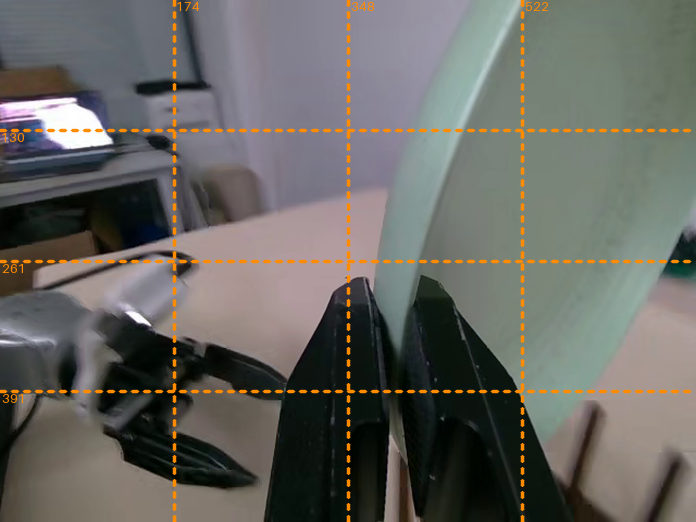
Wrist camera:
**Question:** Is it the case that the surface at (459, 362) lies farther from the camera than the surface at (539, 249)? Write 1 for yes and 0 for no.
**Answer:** 0

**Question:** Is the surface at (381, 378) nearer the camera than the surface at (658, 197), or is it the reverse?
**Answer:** That's the surface at (381, 378).

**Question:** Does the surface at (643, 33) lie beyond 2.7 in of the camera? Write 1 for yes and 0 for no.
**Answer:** 1

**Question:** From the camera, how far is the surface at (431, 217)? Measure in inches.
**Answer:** 2.6 in or so.

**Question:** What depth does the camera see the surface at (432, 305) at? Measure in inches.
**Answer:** It's about 2.9 in away.

